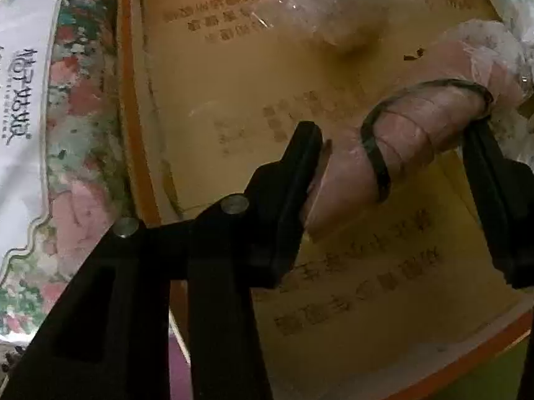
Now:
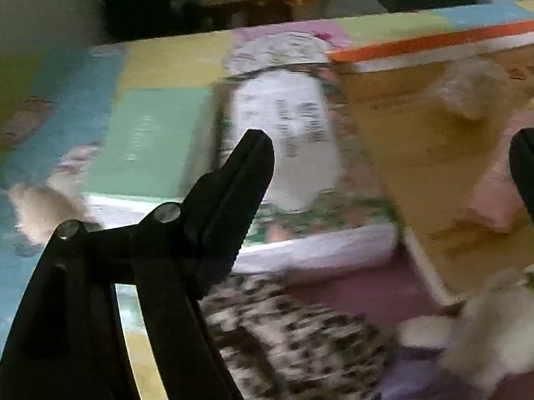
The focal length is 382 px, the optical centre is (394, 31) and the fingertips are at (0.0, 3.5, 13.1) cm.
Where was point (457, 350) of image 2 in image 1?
out of view
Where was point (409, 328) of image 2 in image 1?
out of view
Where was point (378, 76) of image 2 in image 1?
out of view
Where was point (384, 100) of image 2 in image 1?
[208, 13]
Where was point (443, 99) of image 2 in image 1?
[292, 12]
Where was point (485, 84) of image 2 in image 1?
out of view
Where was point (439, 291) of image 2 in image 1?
out of view
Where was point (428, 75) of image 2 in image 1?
out of view
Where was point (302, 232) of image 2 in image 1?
[0, 326]
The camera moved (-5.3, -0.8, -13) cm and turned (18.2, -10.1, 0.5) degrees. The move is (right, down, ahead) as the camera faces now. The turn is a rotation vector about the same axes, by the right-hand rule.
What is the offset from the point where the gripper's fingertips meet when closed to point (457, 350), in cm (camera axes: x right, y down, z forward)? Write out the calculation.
In image 1: out of view, so can't triangulate
Depth ≈ 12.0 cm
Right of the camera ≈ 2.7 cm
Down from the camera ≈ 13.8 cm
From the fingertips = (right, down, depth) - fingertips = (2.7, 13.8, 12.0) - (0.0, 3.5, 13.1) = (2.7, 10.3, -1.1) cm
Is that point where the fingertips would close? no
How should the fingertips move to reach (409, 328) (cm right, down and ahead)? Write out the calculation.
In image 1: out of view, so can't triangulate
Depth ≈ 13.3 cm
Right of the camera ≈ 0.7 cm
Down from the camera ≈ 13.4 cm
From the fingertips = (right, down, depth) - fingertips = (0.7, 13.4, 13.3) - (0.0, 3.5, 13.1) = (0.7, 9.9, 0.2) cm
Is that point where the fingertips would close? no
